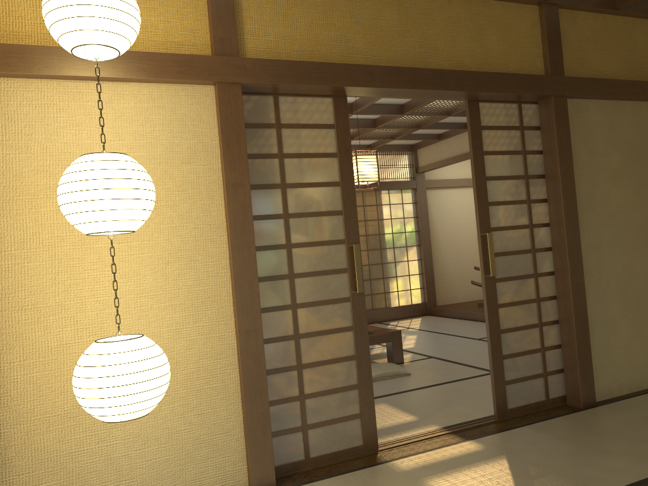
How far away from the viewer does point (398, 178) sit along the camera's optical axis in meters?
9.76

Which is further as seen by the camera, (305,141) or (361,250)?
(361,250)

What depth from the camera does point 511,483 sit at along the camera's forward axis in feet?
9.33

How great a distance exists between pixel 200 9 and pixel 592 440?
335cm

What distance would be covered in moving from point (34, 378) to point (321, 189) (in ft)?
6.06

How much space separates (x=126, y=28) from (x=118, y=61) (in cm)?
72

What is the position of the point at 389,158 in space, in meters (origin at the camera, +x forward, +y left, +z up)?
(9.70, -1.13, 1.46)

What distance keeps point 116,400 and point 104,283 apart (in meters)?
0.93

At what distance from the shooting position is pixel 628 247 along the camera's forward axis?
4.30 meters

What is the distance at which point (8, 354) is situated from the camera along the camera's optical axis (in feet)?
8.63

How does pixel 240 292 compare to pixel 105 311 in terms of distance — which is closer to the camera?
pixel 105 311

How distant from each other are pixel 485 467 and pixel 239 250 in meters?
1.80

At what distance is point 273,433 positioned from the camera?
3246mm

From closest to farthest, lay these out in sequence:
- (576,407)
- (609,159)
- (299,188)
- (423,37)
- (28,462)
1. (28,462)
2. (299,188)
3. (423,37)
4. (576,407)
5. (609,159)

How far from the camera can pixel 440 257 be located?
10.0m

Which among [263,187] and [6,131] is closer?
[6,131]

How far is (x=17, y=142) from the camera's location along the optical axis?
269 cm

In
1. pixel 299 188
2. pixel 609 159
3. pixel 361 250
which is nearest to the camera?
pixel 299 188

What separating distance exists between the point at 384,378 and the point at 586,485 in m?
2.66

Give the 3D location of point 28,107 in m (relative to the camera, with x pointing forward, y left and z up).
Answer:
(2.71, 1.43, 0.65)

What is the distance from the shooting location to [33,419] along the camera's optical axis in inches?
105

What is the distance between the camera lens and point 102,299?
2803 mm

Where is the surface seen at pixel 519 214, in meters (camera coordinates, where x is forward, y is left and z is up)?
(4.06, -1.42, 0.21)
